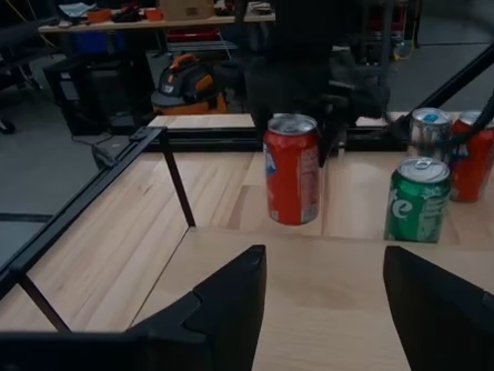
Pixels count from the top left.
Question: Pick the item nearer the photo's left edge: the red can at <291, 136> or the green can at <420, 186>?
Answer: the red can

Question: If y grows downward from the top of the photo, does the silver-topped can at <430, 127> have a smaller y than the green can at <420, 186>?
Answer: yes

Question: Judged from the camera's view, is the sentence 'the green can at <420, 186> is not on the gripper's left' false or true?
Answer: true

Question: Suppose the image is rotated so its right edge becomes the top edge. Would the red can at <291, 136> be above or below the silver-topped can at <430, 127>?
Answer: below

